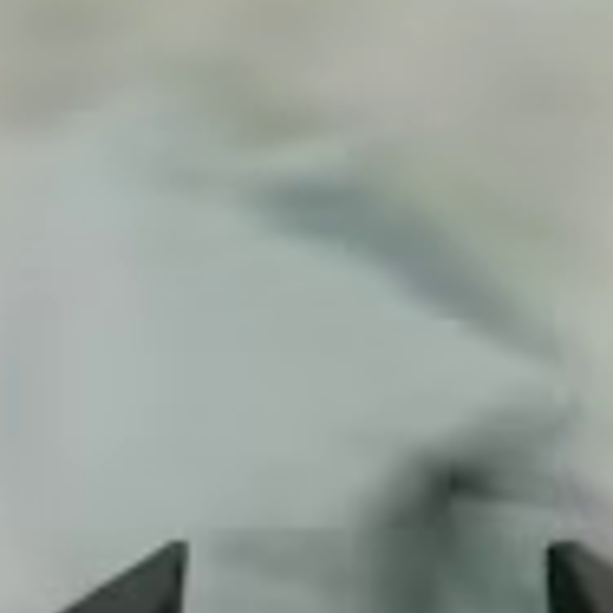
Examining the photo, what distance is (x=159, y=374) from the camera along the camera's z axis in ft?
1.377

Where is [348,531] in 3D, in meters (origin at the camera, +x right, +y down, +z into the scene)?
(0.011, 0.059, 0.389)

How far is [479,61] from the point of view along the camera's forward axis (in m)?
0.364

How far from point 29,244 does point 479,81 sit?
152mm

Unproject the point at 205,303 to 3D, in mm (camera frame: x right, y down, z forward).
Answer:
(-28, -1, 411)

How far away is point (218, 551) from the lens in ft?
1.350

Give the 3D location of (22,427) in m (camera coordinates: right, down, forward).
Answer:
(-0.084, 0.036, 0.448)

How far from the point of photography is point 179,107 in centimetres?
41.3

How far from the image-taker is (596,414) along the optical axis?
35.1cm

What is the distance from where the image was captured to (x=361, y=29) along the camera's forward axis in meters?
0.382

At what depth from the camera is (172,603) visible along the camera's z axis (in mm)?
179

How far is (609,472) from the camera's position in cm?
35.0

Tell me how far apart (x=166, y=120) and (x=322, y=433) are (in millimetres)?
98

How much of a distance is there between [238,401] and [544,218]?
0.334 feet

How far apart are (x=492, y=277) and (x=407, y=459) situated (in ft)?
0.172

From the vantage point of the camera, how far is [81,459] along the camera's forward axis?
0.436 meters

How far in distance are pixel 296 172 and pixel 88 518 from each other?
0.121 meters

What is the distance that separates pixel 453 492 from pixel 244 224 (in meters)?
0.092
